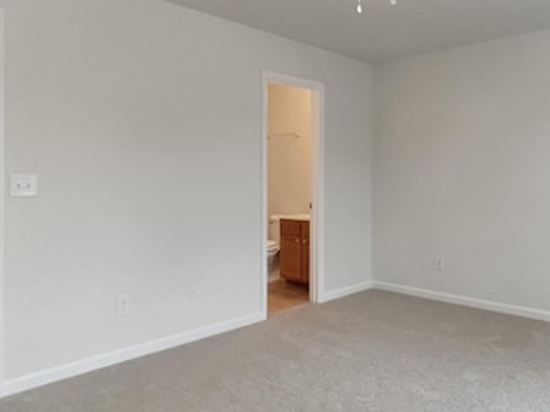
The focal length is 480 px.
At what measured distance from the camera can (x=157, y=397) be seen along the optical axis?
9.71ft

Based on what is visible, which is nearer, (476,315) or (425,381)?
(425,381)

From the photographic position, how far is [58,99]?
3.23 m

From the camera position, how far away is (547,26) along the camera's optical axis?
3543mm

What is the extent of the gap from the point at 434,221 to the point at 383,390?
2.25 meters

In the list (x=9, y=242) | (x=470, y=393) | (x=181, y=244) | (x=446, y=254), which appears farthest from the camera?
(x=446, y=254)

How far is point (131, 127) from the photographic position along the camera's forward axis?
3529 millimetres

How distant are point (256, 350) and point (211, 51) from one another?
7.48 ft

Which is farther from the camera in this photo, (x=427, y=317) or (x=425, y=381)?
(x=427, y=317)

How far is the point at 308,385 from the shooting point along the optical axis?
2948 mm

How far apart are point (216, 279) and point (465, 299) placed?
90.6 inches

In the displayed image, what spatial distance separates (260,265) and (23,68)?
2.20 metres

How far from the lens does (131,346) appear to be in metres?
3.63

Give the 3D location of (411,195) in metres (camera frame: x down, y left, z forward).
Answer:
(-0.11, -1.44, 4.81)

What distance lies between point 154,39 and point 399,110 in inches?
98.9

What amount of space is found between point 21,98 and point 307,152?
3619mm

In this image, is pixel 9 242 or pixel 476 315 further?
pixel 476 315

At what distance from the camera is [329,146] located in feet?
15.6

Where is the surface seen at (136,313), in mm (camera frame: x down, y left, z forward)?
(725, 893, 3653)

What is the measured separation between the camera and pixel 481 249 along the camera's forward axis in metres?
4.24

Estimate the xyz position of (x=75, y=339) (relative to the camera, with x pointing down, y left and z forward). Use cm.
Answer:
(81, 118, 339)

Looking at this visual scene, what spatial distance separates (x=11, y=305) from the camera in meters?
3.15

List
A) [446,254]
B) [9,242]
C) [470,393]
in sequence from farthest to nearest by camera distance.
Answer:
[446,254] → [9,242] → [470,393]
